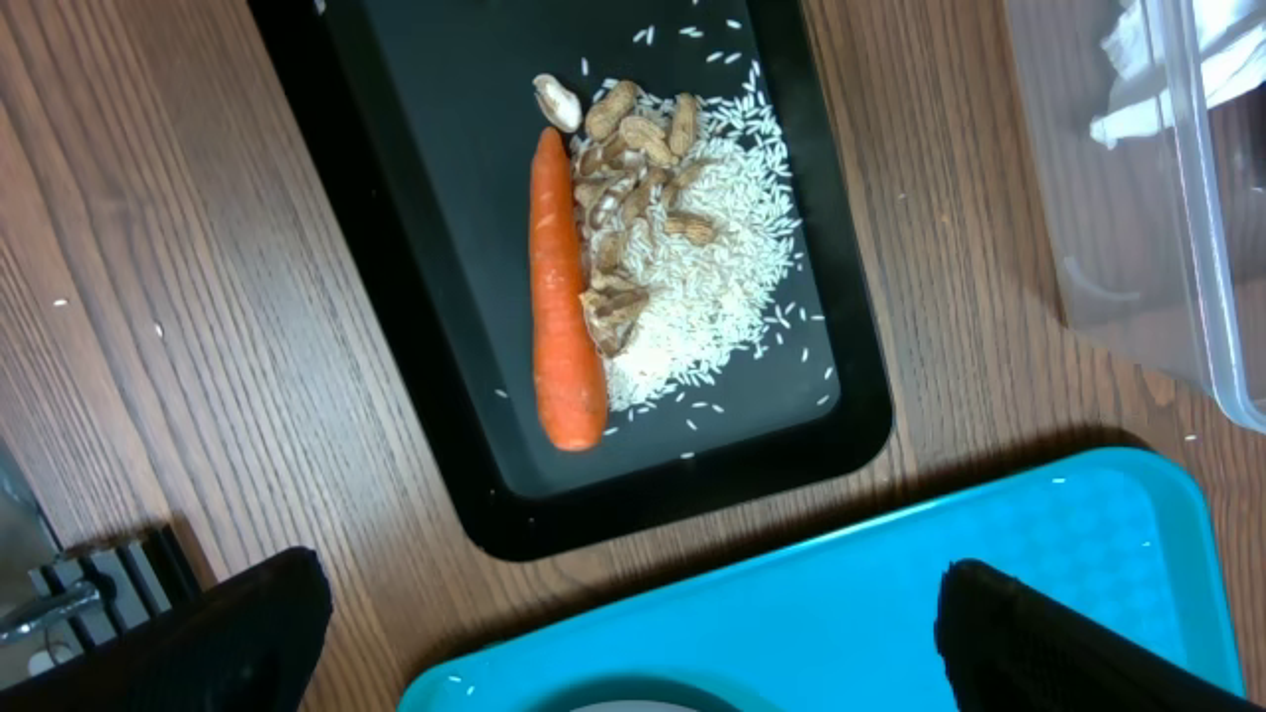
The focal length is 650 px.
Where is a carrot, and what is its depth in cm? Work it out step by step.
Pixel: (568, 374)
Opposite edges: (540, 140), (578, 448)
Size in pixels = sqrt((578 - 540)^2 + (448 - 140)^2) = 310 px
Real size ≈ 12.9 cm
Distance from the camera = focal length * real size / size in pixels = 650 * 12.9 / 310 = 27.0 cm
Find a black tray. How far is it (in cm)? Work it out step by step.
Pixel: (398, 68)
Opposite edges: (367, 286), (835, 160)
Size in pixels = sqrt((835 - 367)^2 + (286 - 160)^2) = 485 px
Real size ≈ 19.2 cm
Distance from the camera = focal length * real size / size in pixels = 650 * 19.2 / 485 = 25.7 cm
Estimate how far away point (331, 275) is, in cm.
29.0
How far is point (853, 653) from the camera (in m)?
0.333
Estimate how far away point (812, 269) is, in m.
0.285
